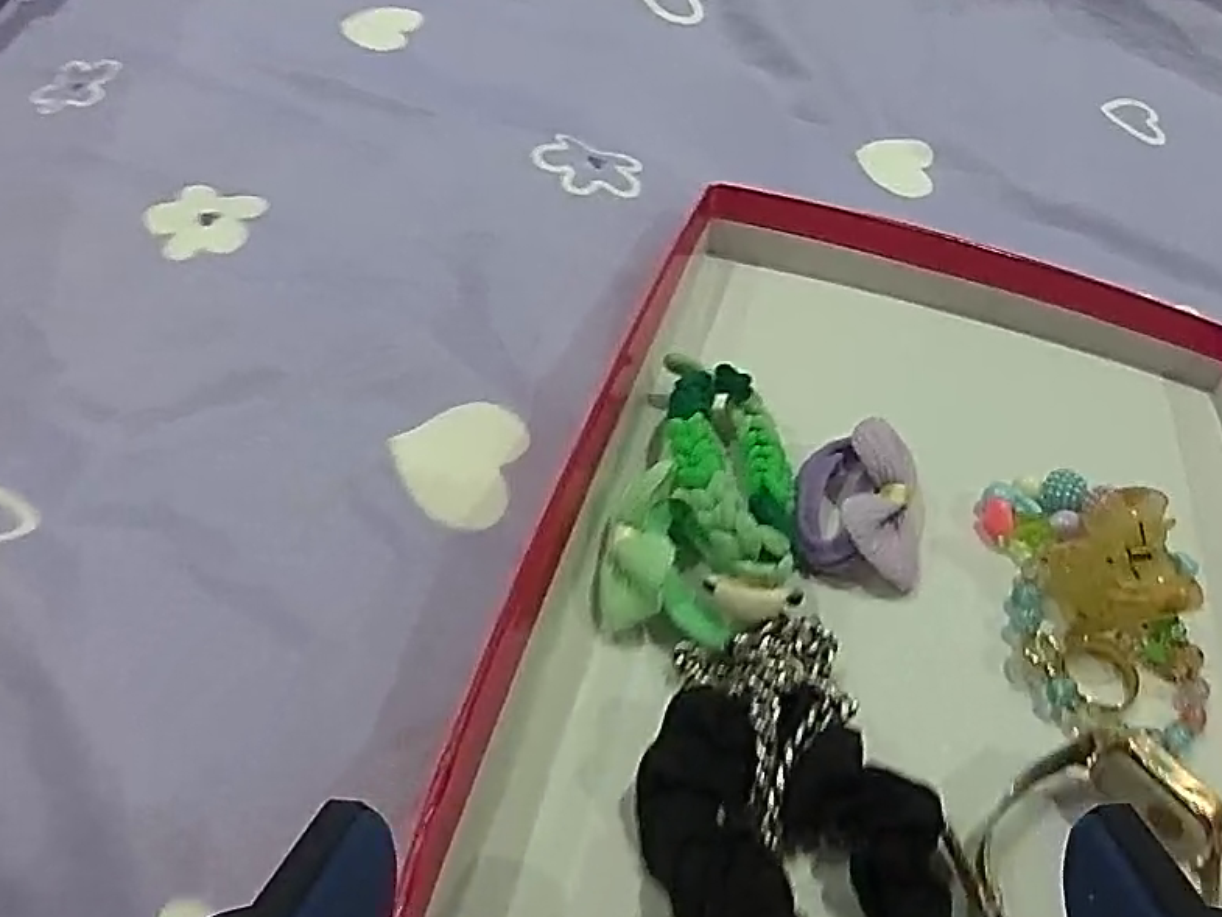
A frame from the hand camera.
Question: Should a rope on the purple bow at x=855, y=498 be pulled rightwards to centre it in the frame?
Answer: no

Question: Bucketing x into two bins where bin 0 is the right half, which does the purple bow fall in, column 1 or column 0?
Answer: column 0

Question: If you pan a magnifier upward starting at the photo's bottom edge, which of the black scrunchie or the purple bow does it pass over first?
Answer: the black scrunchie

